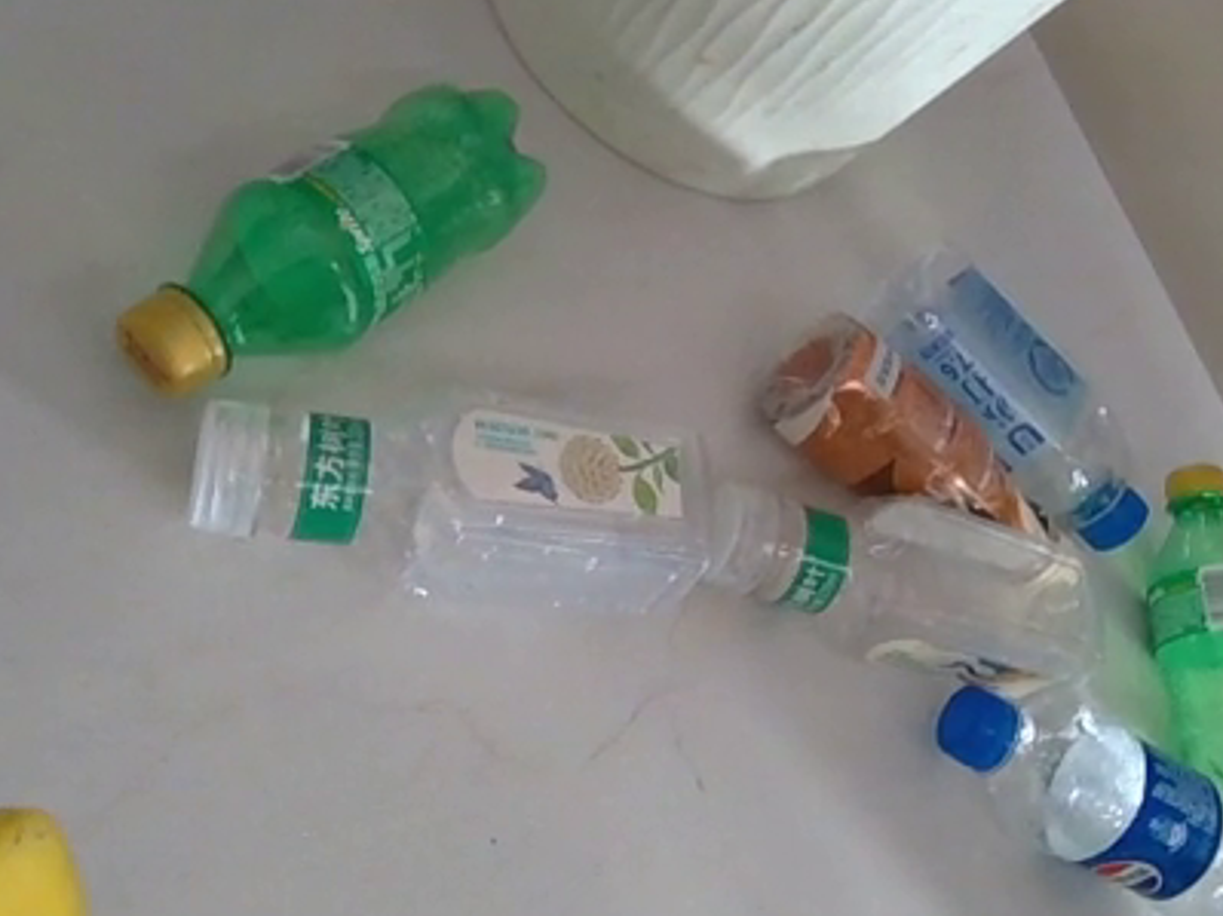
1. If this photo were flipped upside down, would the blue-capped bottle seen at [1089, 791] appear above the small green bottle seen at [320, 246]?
Yes
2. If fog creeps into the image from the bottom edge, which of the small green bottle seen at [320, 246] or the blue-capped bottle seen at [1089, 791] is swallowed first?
The blue-capped bottle
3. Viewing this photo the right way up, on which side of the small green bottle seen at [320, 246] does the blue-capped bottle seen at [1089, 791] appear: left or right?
Right
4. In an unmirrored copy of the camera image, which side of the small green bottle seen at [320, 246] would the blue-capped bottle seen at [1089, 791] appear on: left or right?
Right
